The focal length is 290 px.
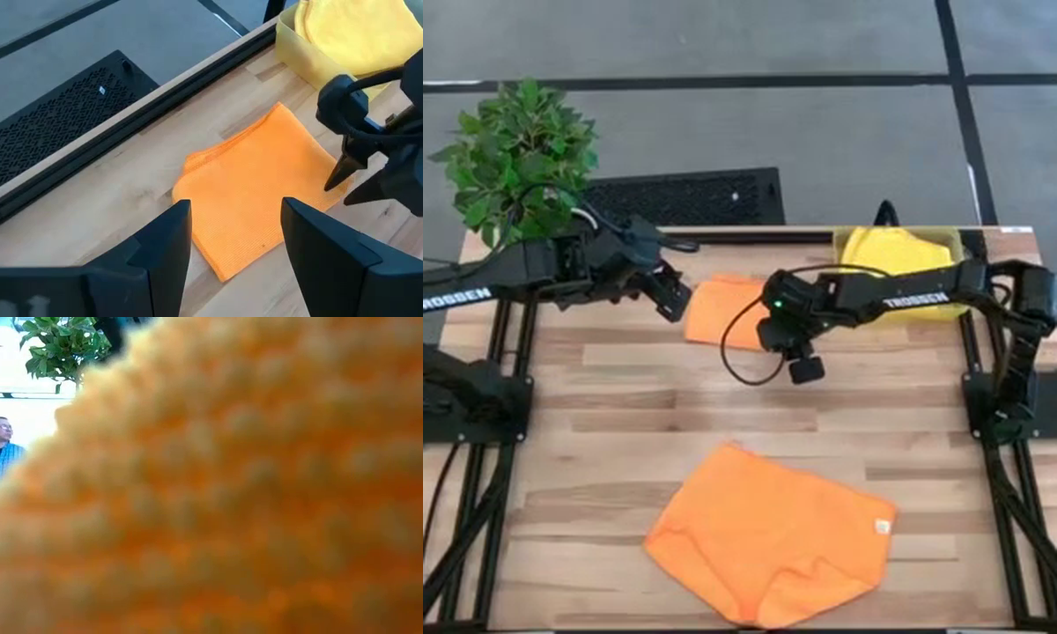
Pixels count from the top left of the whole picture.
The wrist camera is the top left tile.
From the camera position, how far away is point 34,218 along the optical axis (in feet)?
1.12

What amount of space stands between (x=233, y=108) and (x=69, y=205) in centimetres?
25.8

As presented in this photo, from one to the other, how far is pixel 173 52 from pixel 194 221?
1.42 meters

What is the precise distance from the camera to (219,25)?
1.71m

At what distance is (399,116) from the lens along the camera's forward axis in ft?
0.88

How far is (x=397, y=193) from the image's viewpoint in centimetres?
23.7

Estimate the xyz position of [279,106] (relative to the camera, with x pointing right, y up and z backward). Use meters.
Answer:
(0.098, 0.076, -0.417)

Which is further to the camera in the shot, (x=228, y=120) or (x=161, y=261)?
(x=228, y=120)

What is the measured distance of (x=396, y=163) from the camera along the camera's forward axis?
0.24m

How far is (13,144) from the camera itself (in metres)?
0.68

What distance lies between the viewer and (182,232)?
3.33 inches

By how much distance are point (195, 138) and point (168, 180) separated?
0.239 feet

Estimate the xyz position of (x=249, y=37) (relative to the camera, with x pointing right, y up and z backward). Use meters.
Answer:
(0.063, 0.200, -0.473)

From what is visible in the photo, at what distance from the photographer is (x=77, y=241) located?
333 millimetres

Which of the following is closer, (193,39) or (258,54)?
(258,54)

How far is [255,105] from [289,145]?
83mm

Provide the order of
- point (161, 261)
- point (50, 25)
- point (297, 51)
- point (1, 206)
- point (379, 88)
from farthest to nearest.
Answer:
point (50, 25) → point (297, 51) → point (379, 88) → point (1, 206) → point (161, 261)
